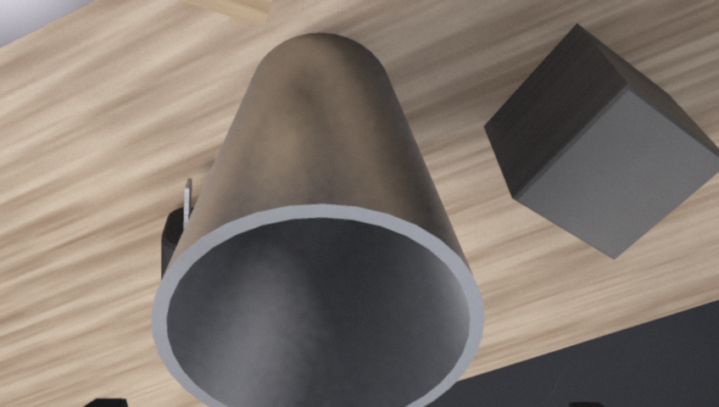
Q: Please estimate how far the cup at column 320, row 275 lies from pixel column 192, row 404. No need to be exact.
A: about 6 inches
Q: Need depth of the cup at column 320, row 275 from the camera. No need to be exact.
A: about 7 inches
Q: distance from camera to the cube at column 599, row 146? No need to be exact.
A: about 7 inches
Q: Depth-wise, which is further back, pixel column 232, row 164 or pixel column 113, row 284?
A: pixel column 113, row 284
